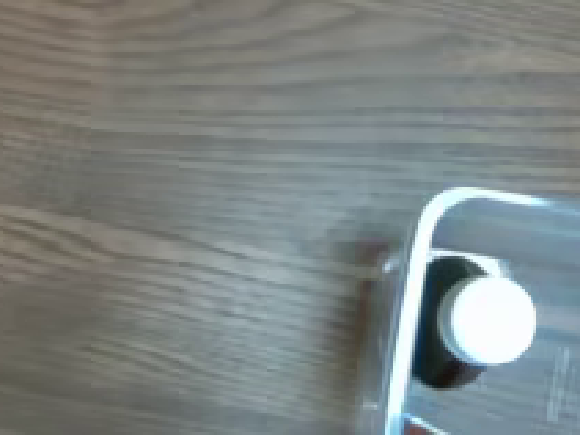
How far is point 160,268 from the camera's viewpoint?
39.9cm

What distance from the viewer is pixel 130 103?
0.41 meters

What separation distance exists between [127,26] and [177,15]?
0.92 inches

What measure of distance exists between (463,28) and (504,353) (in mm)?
191

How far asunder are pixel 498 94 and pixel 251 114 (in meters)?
0.12

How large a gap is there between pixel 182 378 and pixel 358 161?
0.419 ft

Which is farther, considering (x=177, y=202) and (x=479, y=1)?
(x=479, y=1)

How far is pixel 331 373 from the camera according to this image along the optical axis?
0.40 meters

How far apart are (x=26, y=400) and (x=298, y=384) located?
0.394ft

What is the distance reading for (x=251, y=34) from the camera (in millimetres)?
418

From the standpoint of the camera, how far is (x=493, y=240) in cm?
38.7

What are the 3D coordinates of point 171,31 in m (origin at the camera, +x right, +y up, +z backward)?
(-0.055, 0.085, -0.413)

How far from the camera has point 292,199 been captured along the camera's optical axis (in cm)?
41.1

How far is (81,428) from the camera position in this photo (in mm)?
387

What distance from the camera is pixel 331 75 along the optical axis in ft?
1.38

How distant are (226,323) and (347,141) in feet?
0.33

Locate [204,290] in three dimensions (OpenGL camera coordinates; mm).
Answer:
(-38, -33, -401)

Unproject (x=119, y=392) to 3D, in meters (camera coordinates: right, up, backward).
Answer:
(-0.075, -0.077, -0.390)

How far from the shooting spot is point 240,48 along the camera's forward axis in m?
0.42

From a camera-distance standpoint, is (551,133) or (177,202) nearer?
(177,202)

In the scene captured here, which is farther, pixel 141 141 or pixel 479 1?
pixel 479 1
